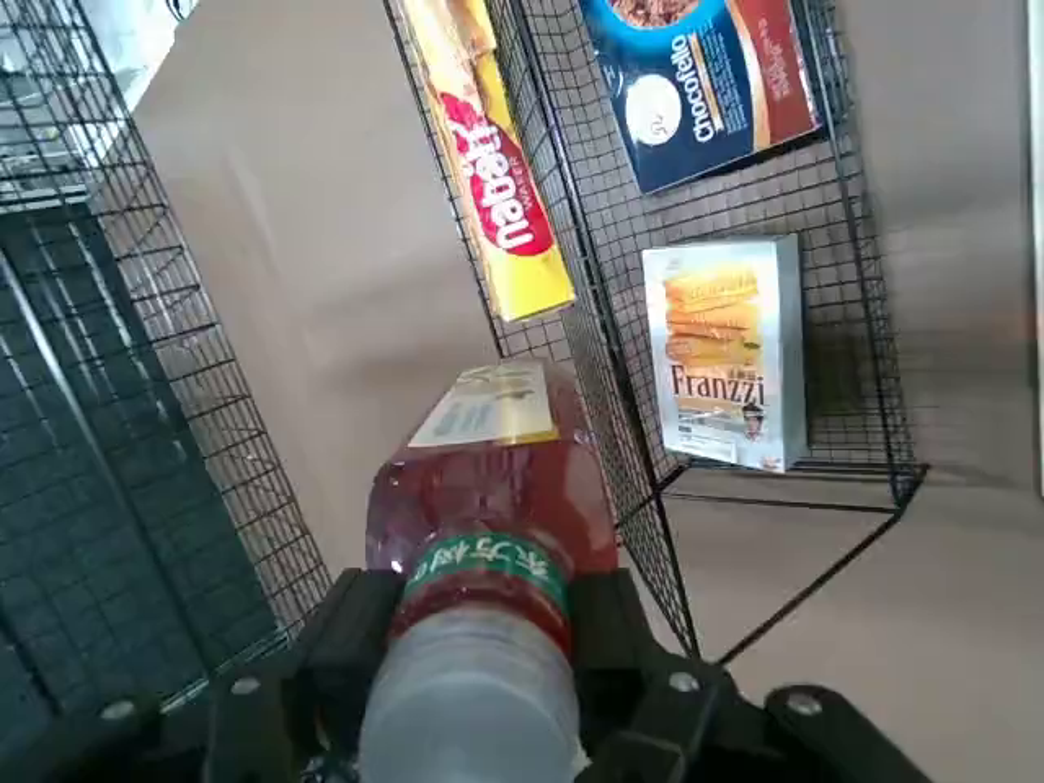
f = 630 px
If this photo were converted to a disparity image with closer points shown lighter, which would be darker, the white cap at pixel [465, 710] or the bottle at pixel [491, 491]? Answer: the bottle
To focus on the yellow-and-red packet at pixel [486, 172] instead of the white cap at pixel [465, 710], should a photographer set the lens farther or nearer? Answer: farther
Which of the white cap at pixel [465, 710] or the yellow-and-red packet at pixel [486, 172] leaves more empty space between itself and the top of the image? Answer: the white cap
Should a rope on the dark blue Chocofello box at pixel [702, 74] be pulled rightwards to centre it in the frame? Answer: no
